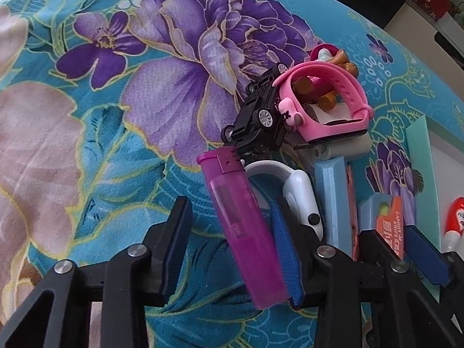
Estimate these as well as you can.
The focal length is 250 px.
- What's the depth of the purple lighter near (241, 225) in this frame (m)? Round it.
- About 0.11 m
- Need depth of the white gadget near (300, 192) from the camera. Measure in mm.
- About 121 mm
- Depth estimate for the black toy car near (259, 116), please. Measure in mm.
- About 131 mm
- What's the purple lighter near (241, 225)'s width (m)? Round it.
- About 0.02 m
